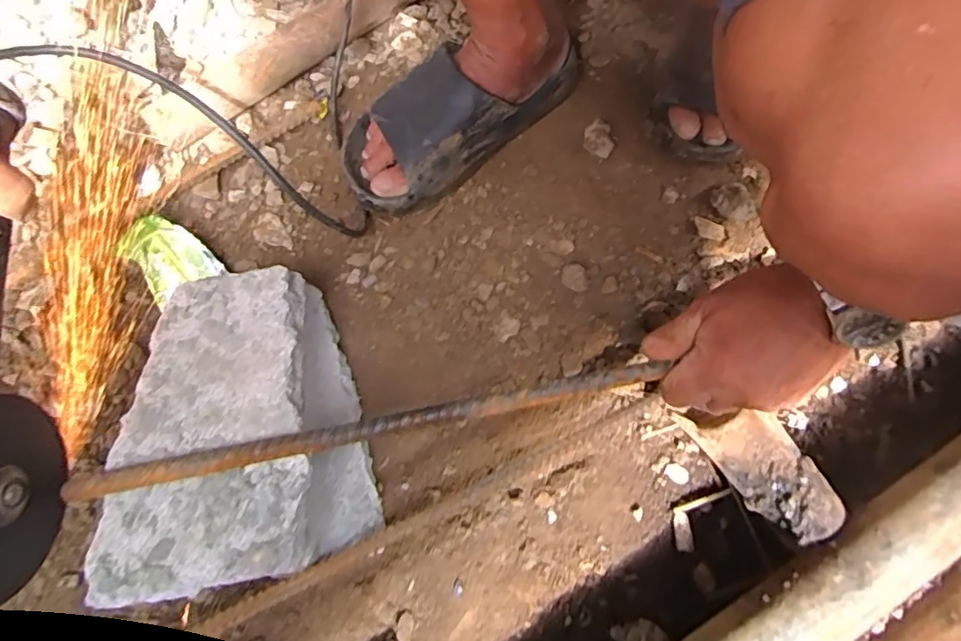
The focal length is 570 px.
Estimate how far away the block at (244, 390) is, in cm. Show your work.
Endpoints: (232, 273), (232, 585)
Physical size ≈ 22.0 cm
Apparent size = 585 - 273 = 312 px
Depth = focal length · physical size / apparent size = 570 · 22.0 / 312 = 40.2 cm
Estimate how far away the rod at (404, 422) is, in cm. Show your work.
Endpoints: (62, 492), (669, 369)
Physical size ≈ 37.4 cm
Apparent size = √((669 - 62)² + (492 - 369)²) = 619 px
Depth = focal length · physical size / apparent size = 570 · 37.4 / 619 = 34.4 cm
